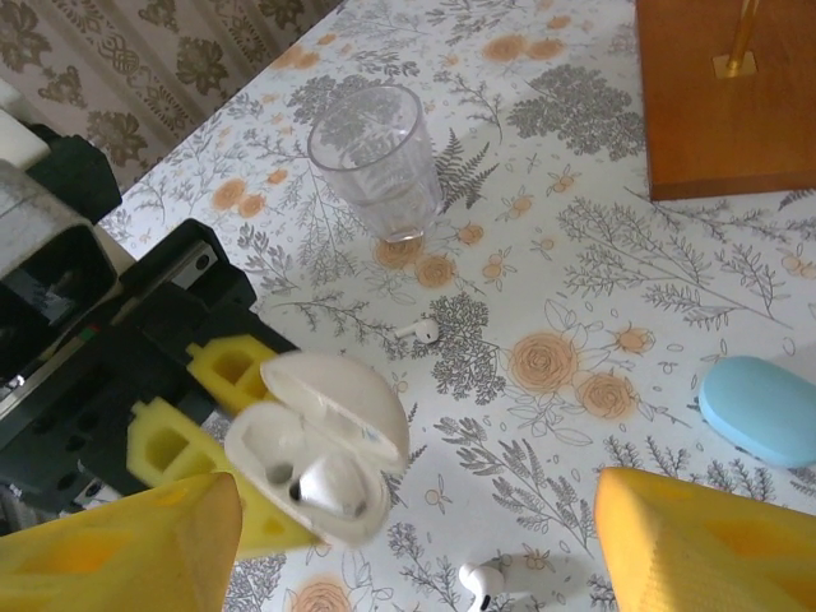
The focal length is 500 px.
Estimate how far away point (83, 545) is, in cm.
7.1
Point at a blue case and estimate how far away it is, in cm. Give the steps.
Location: (760, 407)
Edges: (745, 449), (785, 370)
Size in pixels = √((785 − 745)² + (449 − 370)²) = 89 px
Physical size ≈ 4.3 cm
Depth = focal length × physical size / size in pixels = 500 × 4.3 / 89 = 24.2 cm
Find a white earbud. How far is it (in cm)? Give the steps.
Location: (426, 328)
Edges: (397, 330), (439, 330)
Size in pixels = 439 − 397 = 42 px
Physical size ≈ 3.0 cm
Depth = focal length × physical size / size in pixels = 500 × 3.0 / 42 = 35.7 cm
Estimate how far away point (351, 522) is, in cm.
12.4
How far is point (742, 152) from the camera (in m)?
0.316
